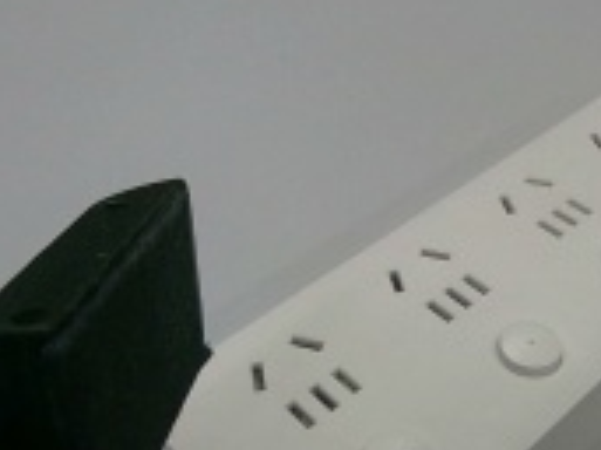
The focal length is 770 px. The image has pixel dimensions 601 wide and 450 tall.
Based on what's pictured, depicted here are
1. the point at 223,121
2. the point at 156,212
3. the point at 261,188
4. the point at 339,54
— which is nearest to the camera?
the point at 156,212

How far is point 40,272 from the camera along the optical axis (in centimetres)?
8.9

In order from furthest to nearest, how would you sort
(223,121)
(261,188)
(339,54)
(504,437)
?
1. (339,54)
2. (223,121)
3. (261,188)
4. (504,437)

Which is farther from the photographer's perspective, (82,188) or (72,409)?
(82,188)

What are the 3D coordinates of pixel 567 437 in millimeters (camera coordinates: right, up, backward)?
(59, -47, -161)

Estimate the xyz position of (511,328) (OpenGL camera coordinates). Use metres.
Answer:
(0.049, -0.024, -0.172)

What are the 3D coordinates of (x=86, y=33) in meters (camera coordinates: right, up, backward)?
(-0.096, 0.087, -0.370)

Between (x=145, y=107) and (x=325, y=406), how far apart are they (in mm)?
188

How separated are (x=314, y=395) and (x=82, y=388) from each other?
91mm

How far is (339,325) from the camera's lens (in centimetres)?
18.0

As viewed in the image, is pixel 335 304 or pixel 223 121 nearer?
pixel 335 304

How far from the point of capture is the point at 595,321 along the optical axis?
17.2 centimetres

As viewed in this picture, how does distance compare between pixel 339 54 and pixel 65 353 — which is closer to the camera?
pixel 65 353

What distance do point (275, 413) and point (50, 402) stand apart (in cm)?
9.1

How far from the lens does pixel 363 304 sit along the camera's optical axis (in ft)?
0.60

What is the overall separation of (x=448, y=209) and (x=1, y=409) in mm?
147

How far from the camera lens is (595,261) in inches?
7.32

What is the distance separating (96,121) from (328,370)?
0.594 feet

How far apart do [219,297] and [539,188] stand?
9.9 cm

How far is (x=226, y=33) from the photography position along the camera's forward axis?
0.36 meters

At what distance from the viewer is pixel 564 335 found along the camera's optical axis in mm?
170

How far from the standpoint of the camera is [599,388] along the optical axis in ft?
0.53

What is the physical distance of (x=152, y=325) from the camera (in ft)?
0.32
